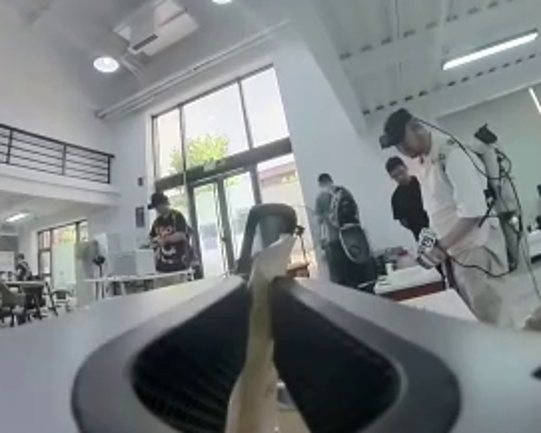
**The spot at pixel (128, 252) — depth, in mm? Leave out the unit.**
2946

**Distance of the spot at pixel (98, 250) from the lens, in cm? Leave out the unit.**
631.0

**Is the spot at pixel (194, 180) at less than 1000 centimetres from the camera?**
Yep

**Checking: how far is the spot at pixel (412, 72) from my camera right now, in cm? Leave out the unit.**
348.8

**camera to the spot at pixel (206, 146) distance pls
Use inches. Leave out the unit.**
239.2

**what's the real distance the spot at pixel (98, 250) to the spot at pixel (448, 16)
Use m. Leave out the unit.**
7.426

